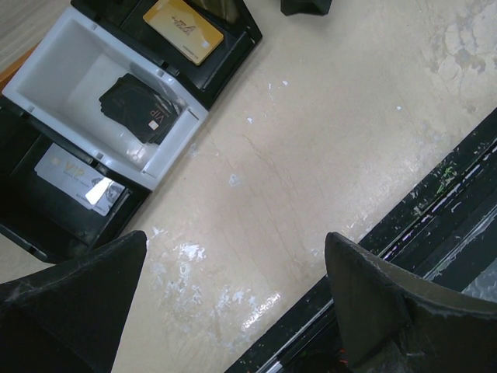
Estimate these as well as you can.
- Suppose a robot drags the silver card seen at (x=82, y=178) a little to the left. Relative to the image, is that toward the centre or away from the centre?
- away from the centre
- Suppose the image were accidentally flipped horizontally. Would the gold-tan card seen at (x=182, y=30) then show up to the left or right of the silver card seen at (x=82, y=178)?
- left
- If this photo were flipped upside down, would the gold-tan card seen at (x=182, y=30) appear below the silver card seen at (x=82, y=178)?
- yes
- A scan reads the image's pixels row by row starting from the bottom. Which does it reach first, the silver card seen at (x=82, y=178) or the black card seen at (x=140, y=113)?
- the silver card
- If this photo were turned upside down, which would then appear lower in it: the gold-tan card seen at (x=182, y=30) or the black card seen at (x=140, y=113)?
- the gold-tan card
